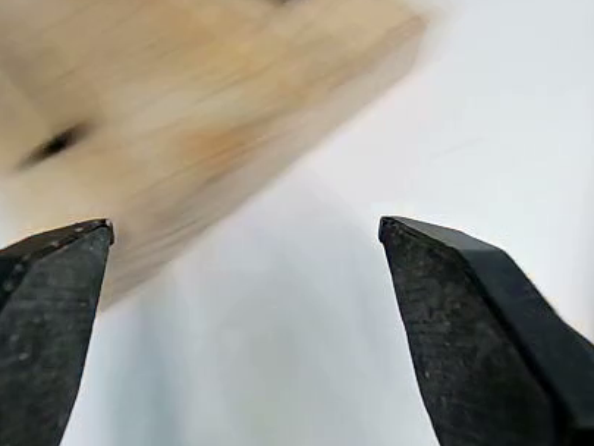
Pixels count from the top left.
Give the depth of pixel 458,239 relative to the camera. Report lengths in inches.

Roughly 3.3in from the viewpoint.

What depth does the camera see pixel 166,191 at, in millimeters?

Its depth is about 110mm.

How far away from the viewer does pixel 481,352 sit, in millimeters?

Pixel 481,352 sits about 67mm away.

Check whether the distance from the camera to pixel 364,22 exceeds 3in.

yes

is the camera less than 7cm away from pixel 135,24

no

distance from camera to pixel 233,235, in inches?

Depth: 5.2in.

